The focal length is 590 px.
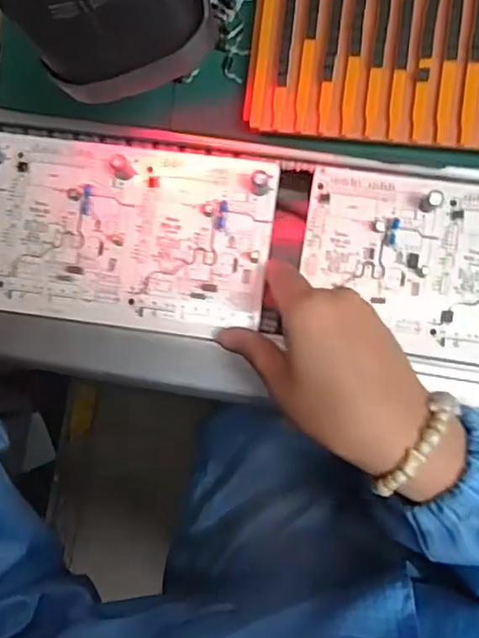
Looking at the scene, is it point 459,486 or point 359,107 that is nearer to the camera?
point 459,486

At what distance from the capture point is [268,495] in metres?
0.532

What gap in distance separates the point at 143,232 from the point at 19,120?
0.452 feet

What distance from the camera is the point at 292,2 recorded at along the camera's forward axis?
0.359 metres

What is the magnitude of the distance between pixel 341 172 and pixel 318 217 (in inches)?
1.32

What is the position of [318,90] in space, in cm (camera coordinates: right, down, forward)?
(4.7, -13.8, 36.0)

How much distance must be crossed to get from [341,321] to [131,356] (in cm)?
16.7

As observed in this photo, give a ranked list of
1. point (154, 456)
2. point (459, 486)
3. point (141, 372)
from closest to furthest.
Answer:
1. point (459, 486)
2. point (141, 372)
3. point (154, 456)

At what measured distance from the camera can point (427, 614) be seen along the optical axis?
0.302 metres

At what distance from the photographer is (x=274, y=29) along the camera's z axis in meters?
0.360

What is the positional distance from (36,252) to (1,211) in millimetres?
35

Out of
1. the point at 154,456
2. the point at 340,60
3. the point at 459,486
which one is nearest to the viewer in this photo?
the point at 459,486

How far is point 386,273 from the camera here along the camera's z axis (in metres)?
0.393

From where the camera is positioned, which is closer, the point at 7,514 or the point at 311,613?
the point at 311,613

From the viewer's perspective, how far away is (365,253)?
394 mm

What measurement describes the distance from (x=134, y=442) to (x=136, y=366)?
2.666ft

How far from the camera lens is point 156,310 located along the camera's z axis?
0.366 meters

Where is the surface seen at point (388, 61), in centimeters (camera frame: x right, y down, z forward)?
(8.8, -15.3, 35.7)

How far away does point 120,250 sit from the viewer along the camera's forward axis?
36.9cm

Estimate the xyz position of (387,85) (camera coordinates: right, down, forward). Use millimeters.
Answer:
(87, -139, 358)

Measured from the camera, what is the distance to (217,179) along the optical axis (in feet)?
1.216

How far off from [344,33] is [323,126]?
0.055 metres

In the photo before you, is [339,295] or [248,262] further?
[248,262]
